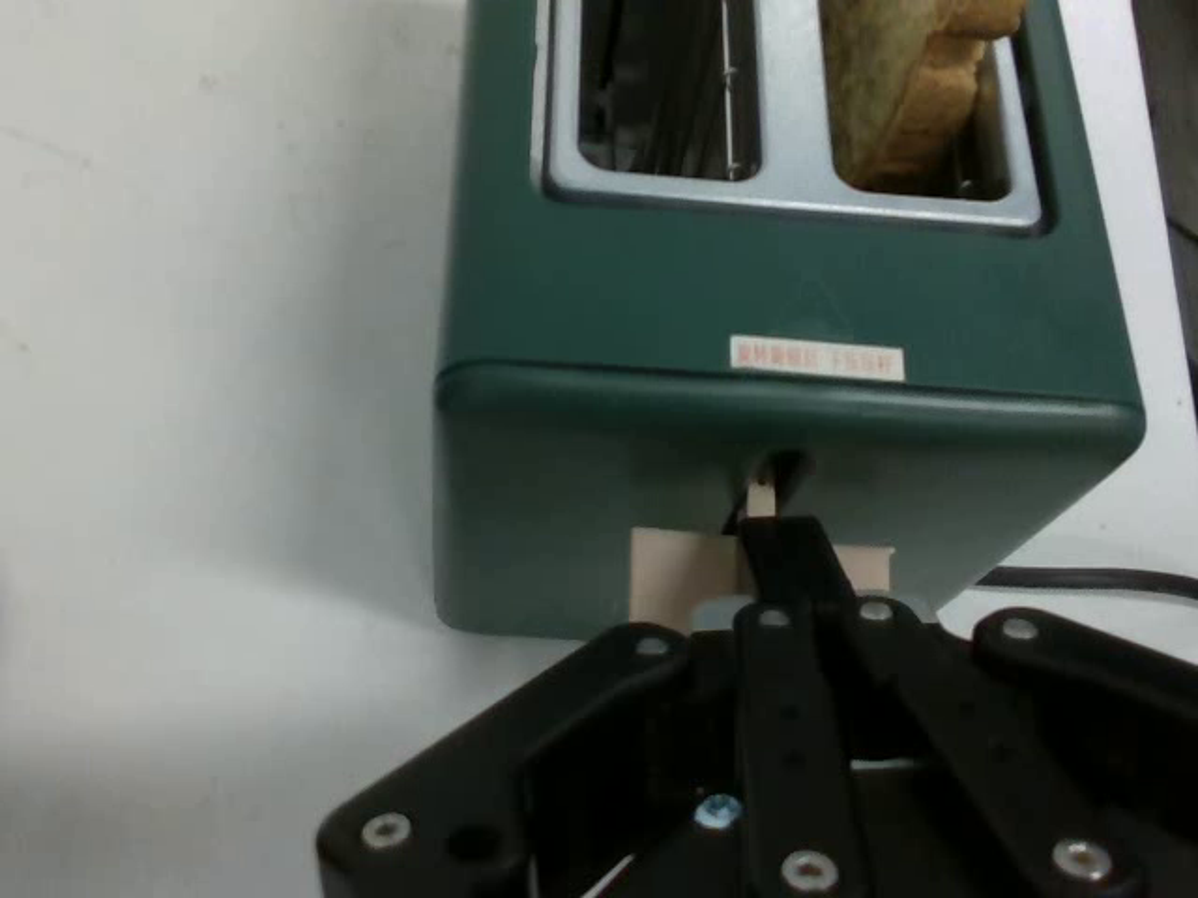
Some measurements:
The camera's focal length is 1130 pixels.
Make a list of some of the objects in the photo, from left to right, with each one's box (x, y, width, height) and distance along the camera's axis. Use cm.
- green toaster: [434, 0, 710, 638]; 19.5 cm
- bread slice: [822, 0, 206, 193]; 23.0 cm

